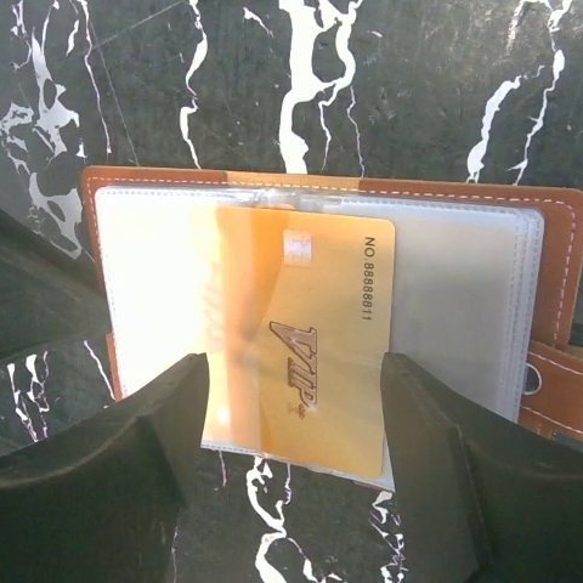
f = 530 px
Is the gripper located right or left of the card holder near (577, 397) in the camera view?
left
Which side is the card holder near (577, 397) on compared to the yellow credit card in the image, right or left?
right
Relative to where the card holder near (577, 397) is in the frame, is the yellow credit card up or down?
up
